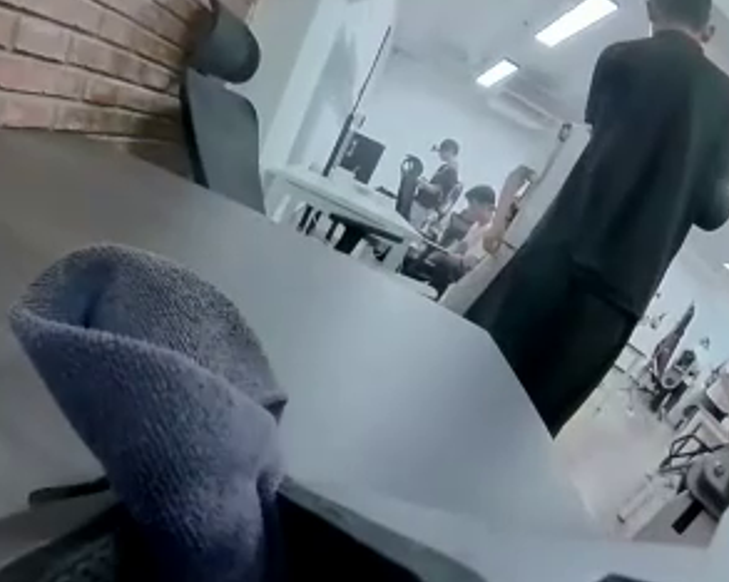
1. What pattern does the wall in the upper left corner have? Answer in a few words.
Rows of reddish-brown bricks
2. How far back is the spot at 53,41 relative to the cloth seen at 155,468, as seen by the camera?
12.4 in behind.
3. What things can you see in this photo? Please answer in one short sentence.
A folded cloth, a table, chairs, a monitor, a wall, ceiling lights and several people are in view.
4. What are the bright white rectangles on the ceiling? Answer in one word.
Lights
